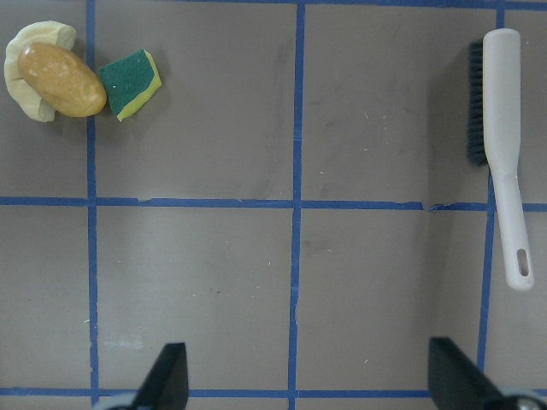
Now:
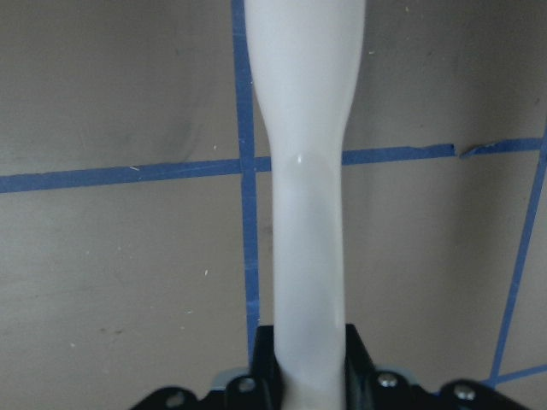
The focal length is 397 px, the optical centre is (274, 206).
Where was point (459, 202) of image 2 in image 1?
[430, 240]
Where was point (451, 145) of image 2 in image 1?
[420, 203]
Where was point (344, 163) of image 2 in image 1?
[352, 208]
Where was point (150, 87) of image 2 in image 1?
[253, 162]
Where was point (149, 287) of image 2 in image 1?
[239, 267]
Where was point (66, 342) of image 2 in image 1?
[192, 293]
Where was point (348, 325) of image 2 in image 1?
on the gripper
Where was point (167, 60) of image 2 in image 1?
[262, 150]
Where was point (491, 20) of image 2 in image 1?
[437, 134]
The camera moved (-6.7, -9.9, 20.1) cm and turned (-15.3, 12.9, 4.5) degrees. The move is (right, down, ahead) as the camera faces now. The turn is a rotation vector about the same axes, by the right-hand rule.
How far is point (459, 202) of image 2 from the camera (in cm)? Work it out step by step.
Match in image 1: (430, 240)
Lens distortion: small
Without the rotation = (430, 240) rotated by (15.3, -12.9, -4.5) degrees = (333, 125)
Disparity in x = 333 - 459 = -126 px
Pixels from centre = 333 - 274 = 59 px
Depth = (focal length * move right - pixels from centre * move ahead) / disparity = (397 * (-6.7) - 59 * 20.1) / (-126) = (-2659.9 - 1185.9) / (-126) = -3845.8 / (-126) = 30.5 cm
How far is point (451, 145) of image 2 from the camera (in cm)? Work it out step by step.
Match in image 1: (420, 203)
Lens distortion: small
Without the rotation = (420, 203) rotated by (15.3, -12.9, -4.5) degrees = (323, 89)
Disparity in x = 323 - 451 = -128 px
Pixels from centre = 323 - 274 = 49 px
Depth = (focal length * move right - pixels from centre * move ahead) / disparity = (397 * (-6.7) - 49 * 20.1) / (-128) = (-2659.9 - 984.9) / (-128) = -3644.8 / (-128) = 28.5 cm
